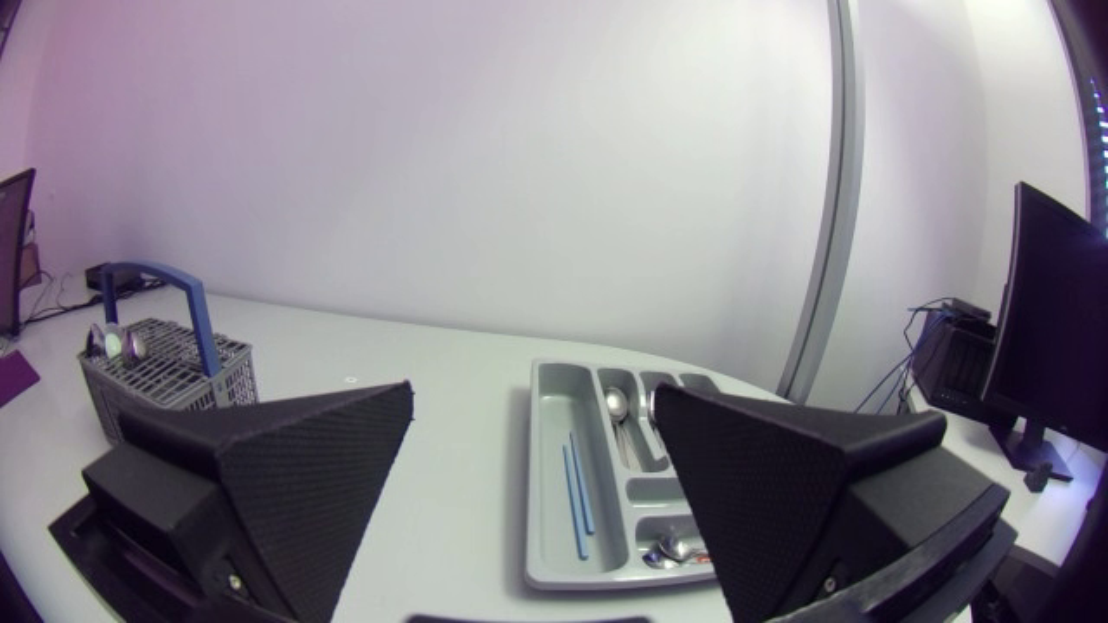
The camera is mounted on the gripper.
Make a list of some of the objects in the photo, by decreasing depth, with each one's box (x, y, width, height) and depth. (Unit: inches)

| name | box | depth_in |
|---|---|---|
| metal spoon | [604, 386, 26, 83] | 21.2 |
| gray cutlery tray | [525, 360, 193, 230] | 12.1 |
| metal spoon | [658, 535, 50, 27] | 11.2 |

